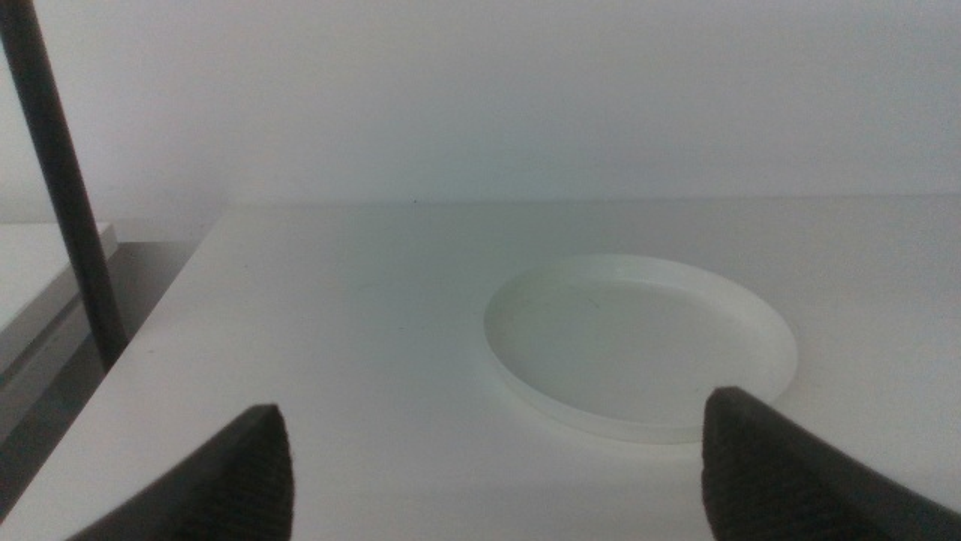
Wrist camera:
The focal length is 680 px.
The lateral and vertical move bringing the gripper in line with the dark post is twenty-four centimetres to the left and five centimetres up.
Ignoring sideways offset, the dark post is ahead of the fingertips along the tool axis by twenty-eight centimetres.
